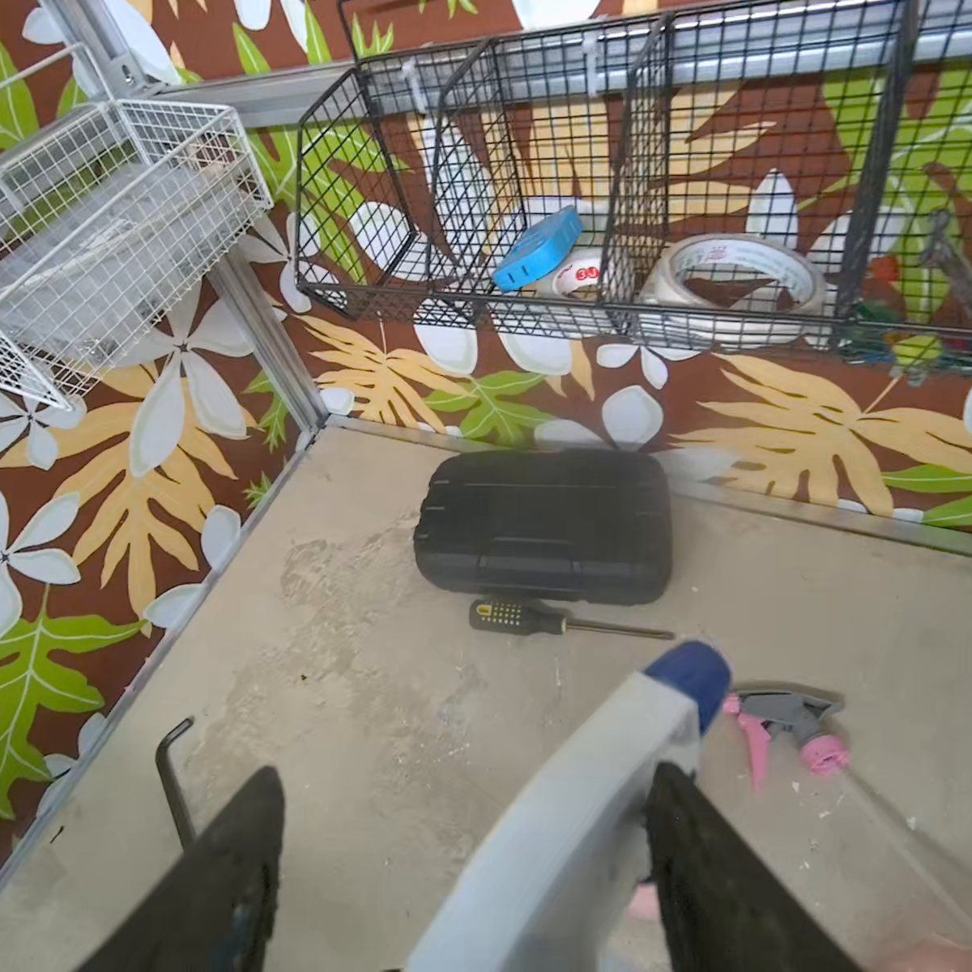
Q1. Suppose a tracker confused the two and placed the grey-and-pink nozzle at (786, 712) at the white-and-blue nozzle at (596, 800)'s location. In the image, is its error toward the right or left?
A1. left

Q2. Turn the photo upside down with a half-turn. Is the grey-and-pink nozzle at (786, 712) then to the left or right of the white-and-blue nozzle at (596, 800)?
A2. left

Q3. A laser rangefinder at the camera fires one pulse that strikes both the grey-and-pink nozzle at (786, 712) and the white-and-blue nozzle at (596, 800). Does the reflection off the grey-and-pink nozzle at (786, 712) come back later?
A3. yes

